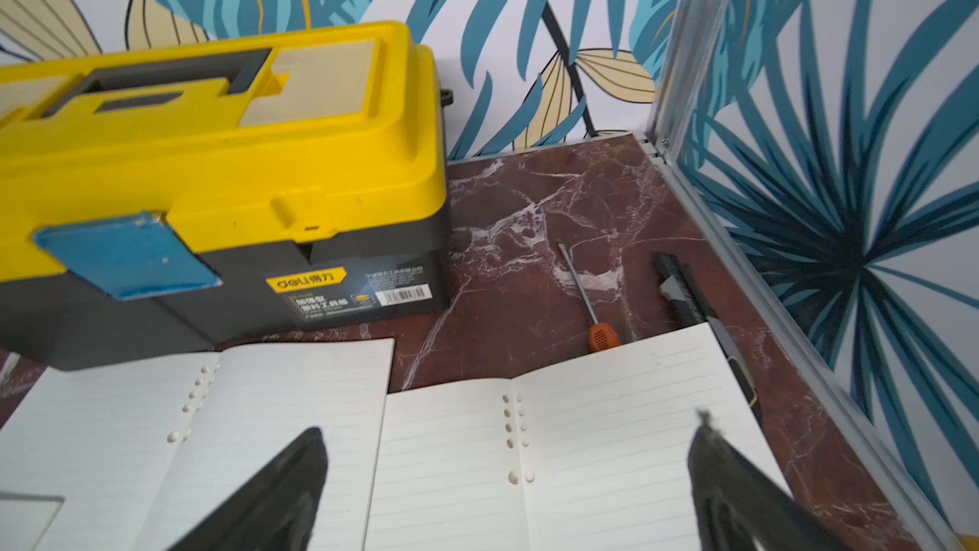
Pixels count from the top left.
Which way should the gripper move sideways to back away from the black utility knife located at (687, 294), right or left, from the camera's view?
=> Left
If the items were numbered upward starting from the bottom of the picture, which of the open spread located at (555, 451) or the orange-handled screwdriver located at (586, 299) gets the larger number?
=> The orange-handled screwdriver
